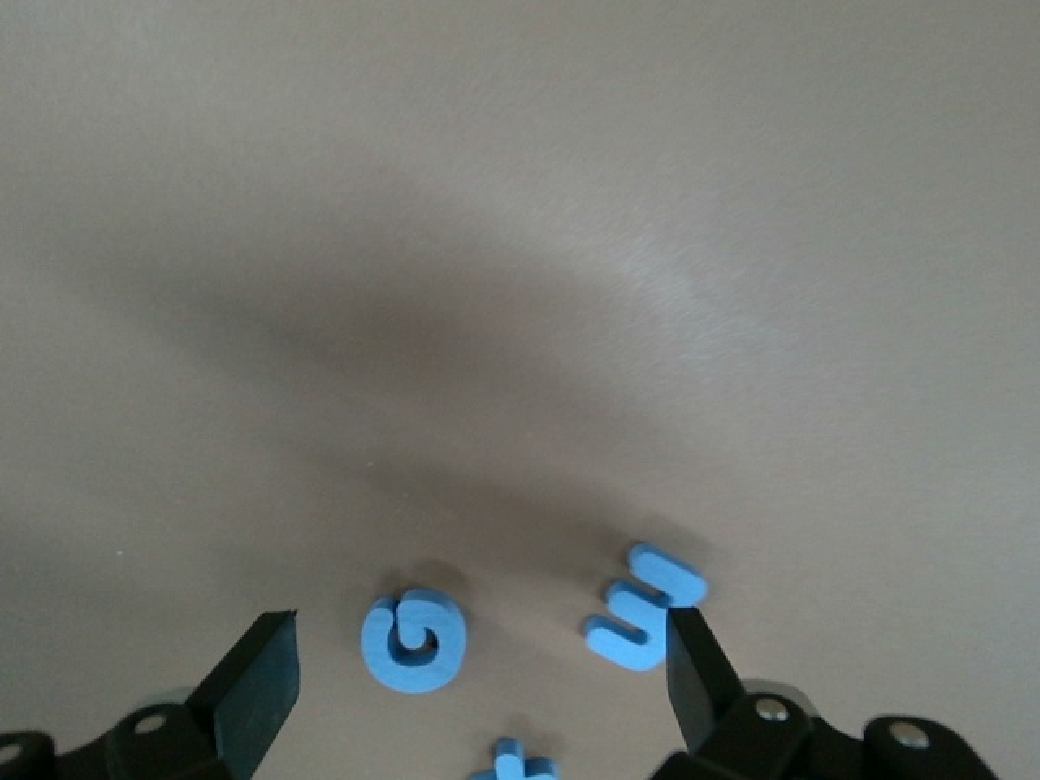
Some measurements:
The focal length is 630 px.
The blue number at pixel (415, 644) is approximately 3 cm in width.
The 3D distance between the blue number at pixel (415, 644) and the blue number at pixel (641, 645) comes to 7 cm.
